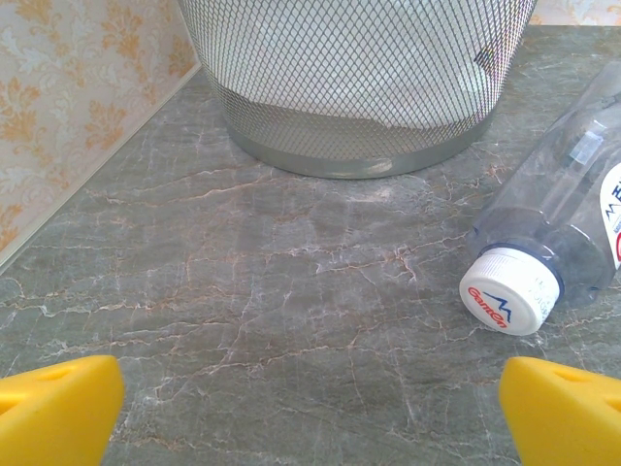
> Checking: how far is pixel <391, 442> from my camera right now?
about 145 mm
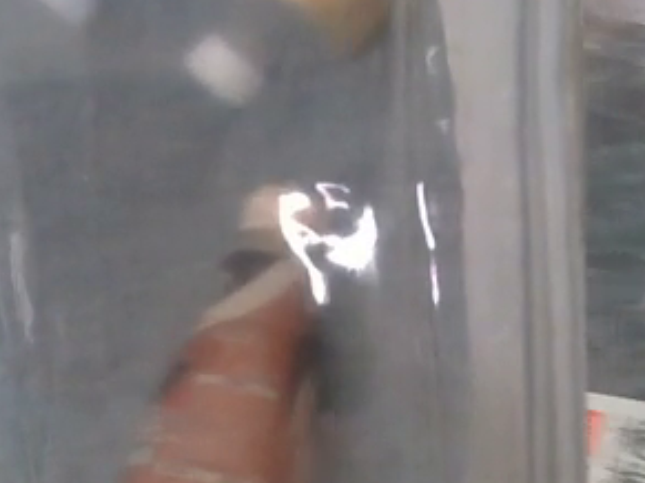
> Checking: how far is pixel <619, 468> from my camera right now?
about 194 mm
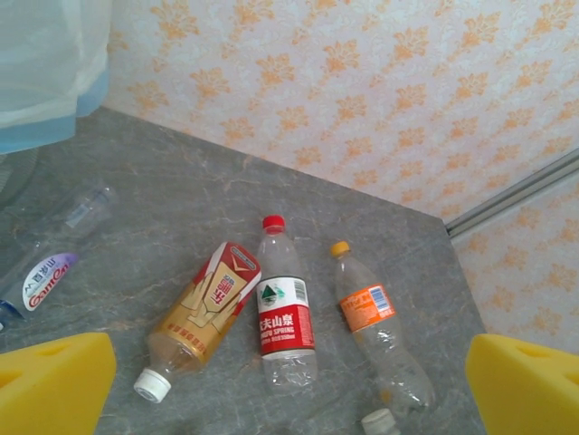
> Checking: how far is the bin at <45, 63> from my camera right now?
about 214 mm
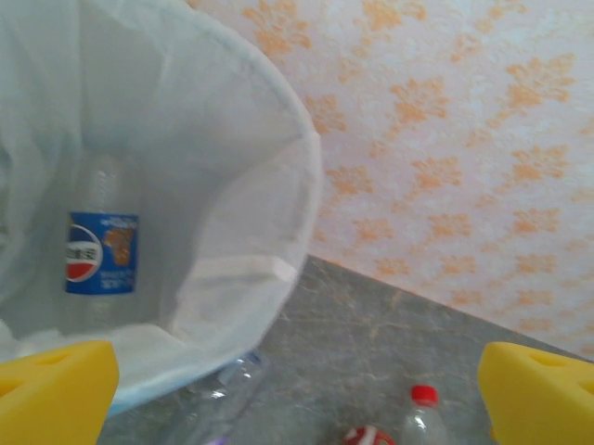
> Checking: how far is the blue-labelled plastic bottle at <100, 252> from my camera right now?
about 334 mm
